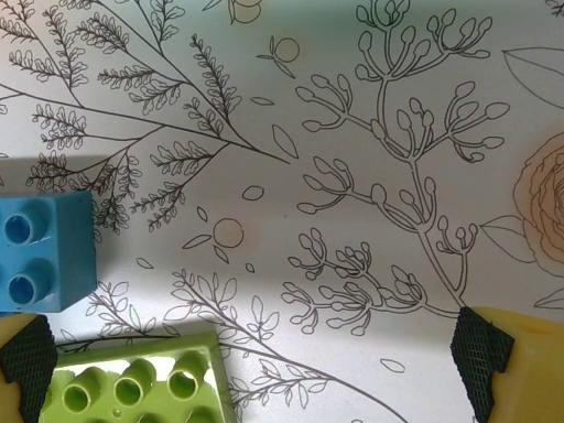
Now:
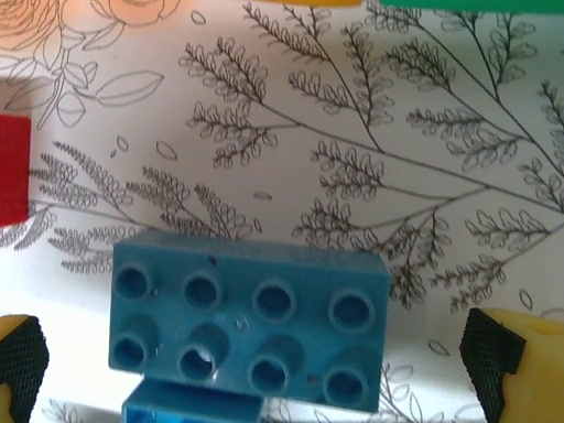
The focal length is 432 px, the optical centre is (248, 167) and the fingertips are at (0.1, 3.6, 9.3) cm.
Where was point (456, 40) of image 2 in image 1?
[126, 10]
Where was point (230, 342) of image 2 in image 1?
out of view
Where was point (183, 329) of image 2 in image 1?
out of view
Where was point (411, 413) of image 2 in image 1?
[131, 321]
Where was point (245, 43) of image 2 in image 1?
out of view
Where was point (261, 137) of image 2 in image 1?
out of view
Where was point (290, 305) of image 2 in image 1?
out of view
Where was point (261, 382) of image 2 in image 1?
out of view
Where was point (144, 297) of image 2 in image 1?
out of view
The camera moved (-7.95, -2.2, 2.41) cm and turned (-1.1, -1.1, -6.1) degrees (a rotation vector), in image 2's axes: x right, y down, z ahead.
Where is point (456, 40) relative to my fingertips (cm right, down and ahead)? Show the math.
Same point in image 1: (126, 10)
Lens distortion: small
Corrected for the turn = (126, 10) rotated by (1.1, 1.1, 6.1) degrees = (152, -10)
Shift in x = 152 - 456 = -304 px
Pixels from centre = 152 - 248 = -96 px
Depth = (focal length × move right - pixels from centre × move ahead) / shift = (432 × (-7.95) - (-96) × 2.41) / (-304) = (-3434.4 - (-231.36)) / (-304) = -3203.04 / (-304) = 10.5 cm
Right of the camera = (x - centre x) × depth / focal length = (456 - 248) × 10.5 / 432 = 5.1 cm
Down from the camera = (y - centre y) × depth / focal length = (40 - 167) × 10.5 / 432 = -3.1 cm
Offset = (right, down, depth) - fingertips = (5.1, -3.1, 10.5) - (0.1, 3.6, 9.3) = (5.0, -6.7, 1.2) cm
Between the fingers? no
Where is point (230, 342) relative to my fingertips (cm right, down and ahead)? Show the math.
Same point in image 1: out of view, so can't triangulate
Estimated depth ≈ 9.7 cm
Right of the camera = (x - centre x) × depth / focal length = (230 - 248) × 9.7 / 432 = -0.4 cm
Down from the camera = (y - centre y) × depth / focal length = (342 - 167) × 9.7 / 432 = 3.9 cm
Offset = (right, down, depth) - fingertips = (-0.4, 3.9, 9.7) - (0.1, 3.6, 9.3) = (-0.5, 0.3, 0.4) cm
Between the fingers? yes
